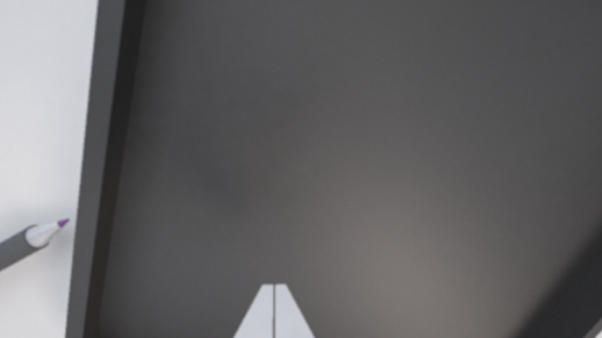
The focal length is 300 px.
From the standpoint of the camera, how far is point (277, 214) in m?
0.12

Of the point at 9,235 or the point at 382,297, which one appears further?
the point at 382,297

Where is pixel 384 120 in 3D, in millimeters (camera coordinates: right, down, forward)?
(31, -19, 114)

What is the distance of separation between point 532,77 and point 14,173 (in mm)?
196

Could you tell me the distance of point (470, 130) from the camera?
0.397 feet

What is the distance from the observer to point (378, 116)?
4.46 inches

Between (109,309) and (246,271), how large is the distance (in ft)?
0.21

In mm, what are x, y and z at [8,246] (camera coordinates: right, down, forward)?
(-110, 29, 107)

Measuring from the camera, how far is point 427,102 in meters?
0.11

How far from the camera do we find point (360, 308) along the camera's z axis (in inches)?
6.00

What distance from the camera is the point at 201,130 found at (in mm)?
106

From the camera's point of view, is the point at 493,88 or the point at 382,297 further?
the point at 382,297

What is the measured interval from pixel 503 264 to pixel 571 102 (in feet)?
0.26

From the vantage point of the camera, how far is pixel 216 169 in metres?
0.11

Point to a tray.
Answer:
(366, 153)

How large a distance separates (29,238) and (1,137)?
0.126 feet

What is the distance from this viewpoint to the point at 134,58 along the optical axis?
9.1 cm
